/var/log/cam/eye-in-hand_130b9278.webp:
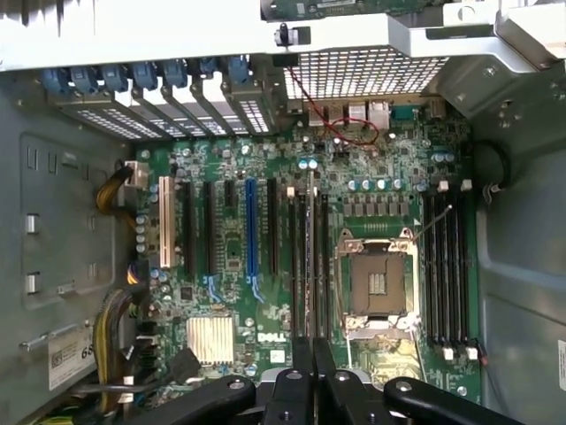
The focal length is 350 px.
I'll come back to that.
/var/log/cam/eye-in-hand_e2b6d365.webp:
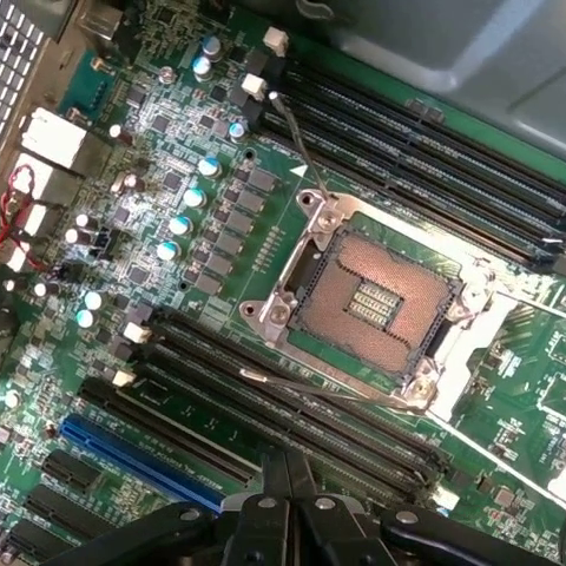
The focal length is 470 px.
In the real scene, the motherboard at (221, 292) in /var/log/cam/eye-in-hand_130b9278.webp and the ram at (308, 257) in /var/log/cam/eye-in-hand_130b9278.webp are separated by 9.2 cm, point to point.
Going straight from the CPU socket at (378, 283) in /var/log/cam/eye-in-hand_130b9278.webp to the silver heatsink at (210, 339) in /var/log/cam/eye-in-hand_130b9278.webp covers 16.7 cm.
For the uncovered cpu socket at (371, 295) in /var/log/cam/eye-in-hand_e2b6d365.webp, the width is 6.0 cm.
